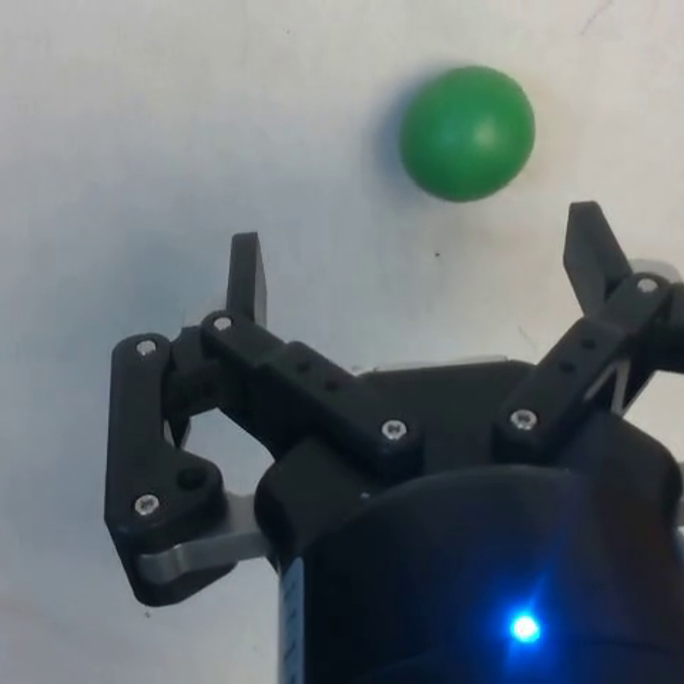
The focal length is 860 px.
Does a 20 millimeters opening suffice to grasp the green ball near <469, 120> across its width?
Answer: nope
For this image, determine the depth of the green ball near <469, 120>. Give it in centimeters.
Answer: 27.3 centimeters
